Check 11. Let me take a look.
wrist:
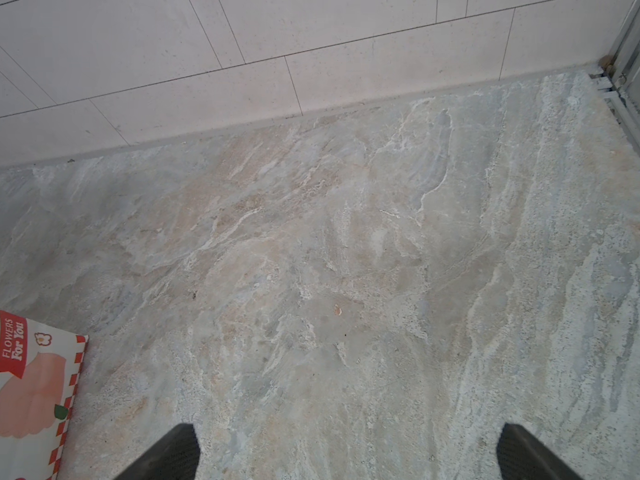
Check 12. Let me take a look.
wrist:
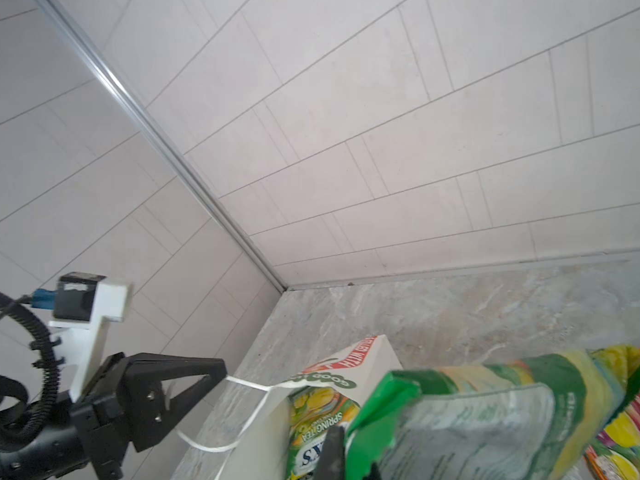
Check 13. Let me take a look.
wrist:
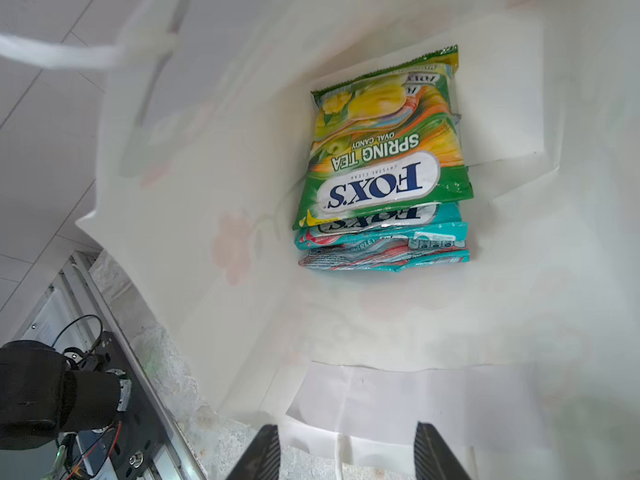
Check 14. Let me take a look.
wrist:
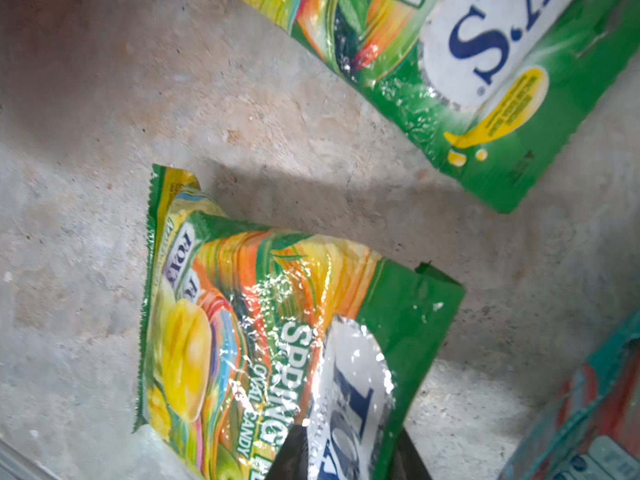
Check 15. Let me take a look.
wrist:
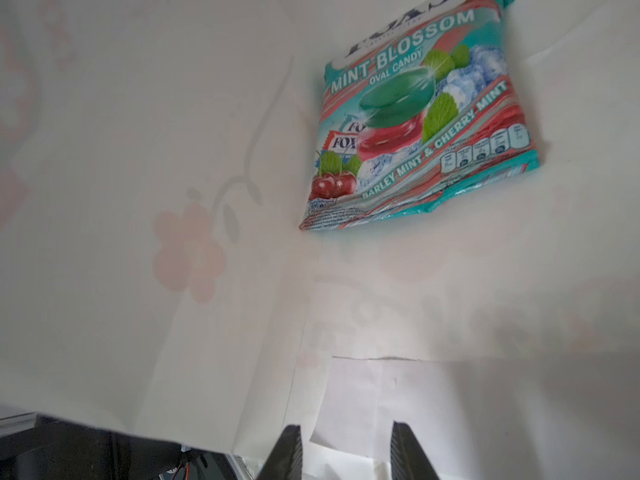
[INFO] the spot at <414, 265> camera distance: 16 centimetres
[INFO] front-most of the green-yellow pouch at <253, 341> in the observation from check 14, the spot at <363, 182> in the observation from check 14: the green-yellow pouch at <253, 341> in the observation from check 14
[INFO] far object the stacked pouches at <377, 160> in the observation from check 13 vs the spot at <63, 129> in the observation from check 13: the spot at <63, 129> in the observation from check 13
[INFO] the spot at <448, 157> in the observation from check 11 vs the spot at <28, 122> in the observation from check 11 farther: the spot at <28, 122> in the observation from check 11
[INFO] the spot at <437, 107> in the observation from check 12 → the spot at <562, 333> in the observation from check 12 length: 38 centimetres
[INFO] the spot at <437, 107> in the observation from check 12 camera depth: 49 centimetres
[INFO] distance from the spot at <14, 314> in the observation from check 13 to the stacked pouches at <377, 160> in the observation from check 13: 70 centimetres
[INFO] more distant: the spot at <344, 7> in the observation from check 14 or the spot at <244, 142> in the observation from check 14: the spot at <244, 142> in the observation from check 14
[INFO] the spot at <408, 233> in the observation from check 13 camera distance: 23 centimetres
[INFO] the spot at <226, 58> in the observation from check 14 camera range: 16 centimetres
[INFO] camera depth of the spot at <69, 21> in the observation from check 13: 50 centimetres
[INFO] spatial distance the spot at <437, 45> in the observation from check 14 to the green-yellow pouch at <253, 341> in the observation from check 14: 11 centimetres
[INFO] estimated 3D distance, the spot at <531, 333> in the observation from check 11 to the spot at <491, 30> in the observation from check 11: 37 centimetres
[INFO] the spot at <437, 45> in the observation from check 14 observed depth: 10 centimetres
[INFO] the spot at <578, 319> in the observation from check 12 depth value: 43 centimetres
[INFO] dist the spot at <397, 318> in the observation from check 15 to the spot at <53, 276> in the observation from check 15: 13 centimetres
